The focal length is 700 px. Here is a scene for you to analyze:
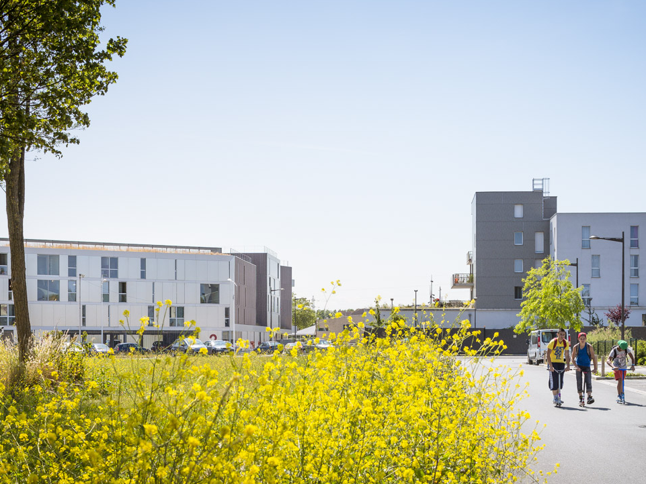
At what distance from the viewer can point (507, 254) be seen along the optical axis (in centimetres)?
7038

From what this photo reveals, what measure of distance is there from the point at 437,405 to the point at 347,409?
111 cm

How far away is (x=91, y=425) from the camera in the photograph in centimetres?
493

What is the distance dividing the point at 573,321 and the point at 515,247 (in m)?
24.5

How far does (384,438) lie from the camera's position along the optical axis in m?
5.04

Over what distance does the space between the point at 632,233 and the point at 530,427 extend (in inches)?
2323

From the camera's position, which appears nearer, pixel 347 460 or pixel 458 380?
pixel 347 460

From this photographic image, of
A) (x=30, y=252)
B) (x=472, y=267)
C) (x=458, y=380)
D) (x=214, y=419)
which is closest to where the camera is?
(x=214, y=419)

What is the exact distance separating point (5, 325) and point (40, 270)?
5907 millimetres

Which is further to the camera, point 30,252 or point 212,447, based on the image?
point 30,252

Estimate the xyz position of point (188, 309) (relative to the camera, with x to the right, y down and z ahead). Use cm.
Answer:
(-1376, 688, 7175)

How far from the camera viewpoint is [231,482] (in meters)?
3.16

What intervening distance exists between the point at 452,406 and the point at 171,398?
2338 mm

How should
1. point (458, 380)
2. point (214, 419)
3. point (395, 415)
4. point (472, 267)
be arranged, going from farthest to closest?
point (472, 267) → point (458, 380) → point (395, 415) → point (214, 419)

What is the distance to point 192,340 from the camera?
16.5 ft

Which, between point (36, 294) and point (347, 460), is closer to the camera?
point (347, 460)

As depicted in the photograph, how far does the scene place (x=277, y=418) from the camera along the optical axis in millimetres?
4106

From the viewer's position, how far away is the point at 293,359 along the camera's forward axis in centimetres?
576

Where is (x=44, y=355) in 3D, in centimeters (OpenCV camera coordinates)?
(-544, 222, 1376)

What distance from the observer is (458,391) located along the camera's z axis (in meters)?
6.75

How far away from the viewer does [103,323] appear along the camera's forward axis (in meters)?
66.4

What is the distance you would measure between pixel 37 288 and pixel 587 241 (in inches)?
2022

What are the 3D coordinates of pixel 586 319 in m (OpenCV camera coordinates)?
(22.66, 6.64, 59.77)
